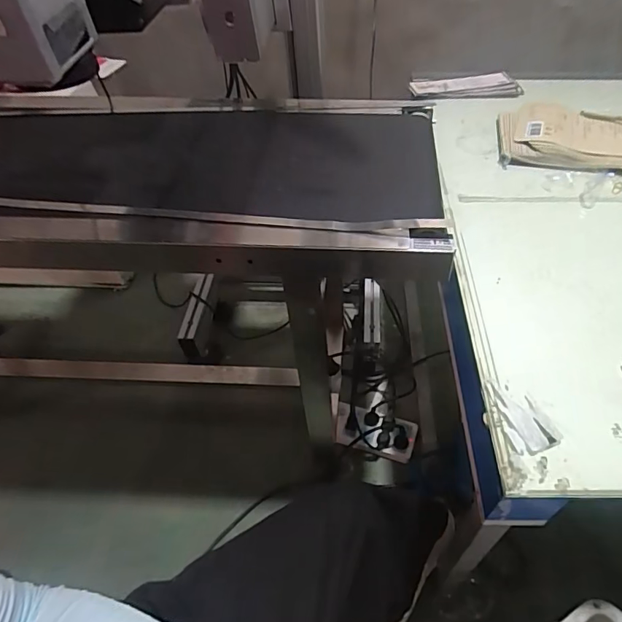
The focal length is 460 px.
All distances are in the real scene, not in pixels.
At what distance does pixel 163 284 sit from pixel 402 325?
0.708m

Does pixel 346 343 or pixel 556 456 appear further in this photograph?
pixel 346 343

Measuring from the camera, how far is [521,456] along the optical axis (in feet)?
1.466

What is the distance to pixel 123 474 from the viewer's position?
3.557 ft

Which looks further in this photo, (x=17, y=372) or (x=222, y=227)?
(x=17, y=372)

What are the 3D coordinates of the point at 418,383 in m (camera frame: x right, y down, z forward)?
(0.273, 0.183, 1.124)

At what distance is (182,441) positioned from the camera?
44.15 inches

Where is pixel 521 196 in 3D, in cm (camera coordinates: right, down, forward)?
(34.7, -18.7, 72.1)

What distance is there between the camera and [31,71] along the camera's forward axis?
1.517 ft

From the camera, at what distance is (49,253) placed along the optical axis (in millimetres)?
598

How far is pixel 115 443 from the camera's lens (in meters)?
1.118

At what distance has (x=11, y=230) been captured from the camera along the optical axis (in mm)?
599

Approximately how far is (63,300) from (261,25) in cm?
99.1

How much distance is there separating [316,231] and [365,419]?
656 mm

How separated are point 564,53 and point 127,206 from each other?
1300 millimetres

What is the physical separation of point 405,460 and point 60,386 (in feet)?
2.790

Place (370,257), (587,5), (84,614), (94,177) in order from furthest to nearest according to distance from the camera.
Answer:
(587,5), (94,177), (370,257), (84,614)

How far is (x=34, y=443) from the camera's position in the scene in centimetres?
109.4

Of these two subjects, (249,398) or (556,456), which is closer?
(556,456)

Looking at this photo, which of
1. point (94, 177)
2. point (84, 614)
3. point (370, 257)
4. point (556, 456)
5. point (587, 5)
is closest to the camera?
point (84, 614)

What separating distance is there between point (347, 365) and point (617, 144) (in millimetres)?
731

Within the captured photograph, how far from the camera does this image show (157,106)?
0.801 meters

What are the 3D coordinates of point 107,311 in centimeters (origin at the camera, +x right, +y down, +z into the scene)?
(-58.8, 0.4, 139.2)
